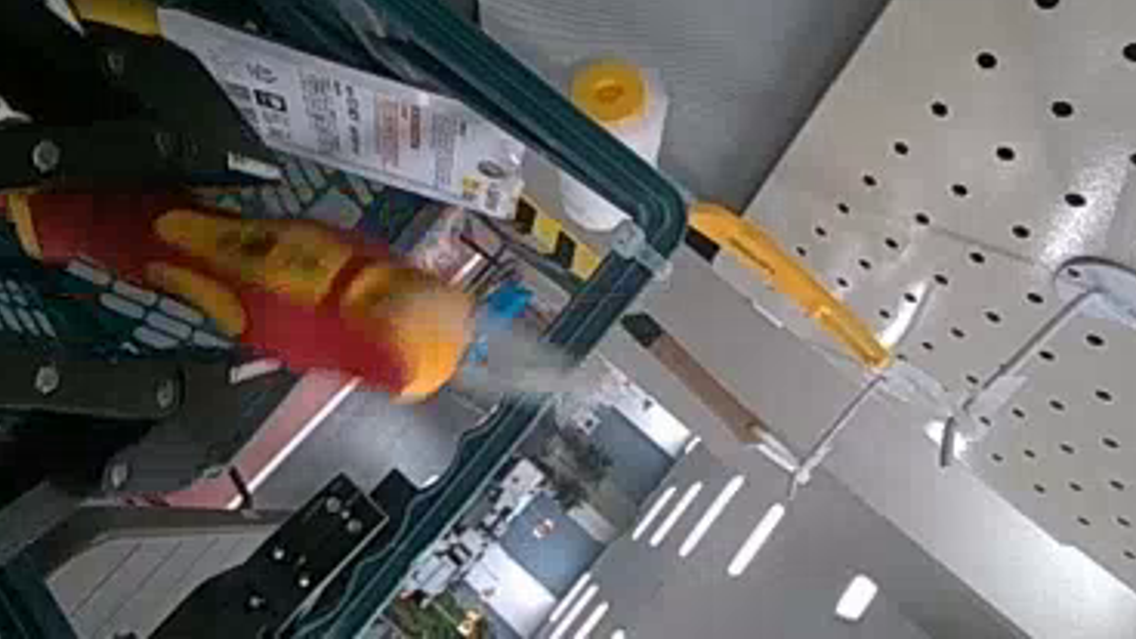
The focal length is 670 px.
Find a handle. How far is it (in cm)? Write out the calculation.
Pixel: (723, 229)
Endpoints: (696, 203), (891, 360)
Size in pixels = √((891 − 696)² + (360 − 203)²) = 250 px
Actual size ≈ 9.4 cm
Depth = focal length × actual size / size in pixels = 670 × 9.4 / 250 = 25.2 cm
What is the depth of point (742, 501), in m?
3.317
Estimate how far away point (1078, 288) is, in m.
0.272
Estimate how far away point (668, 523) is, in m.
3.361
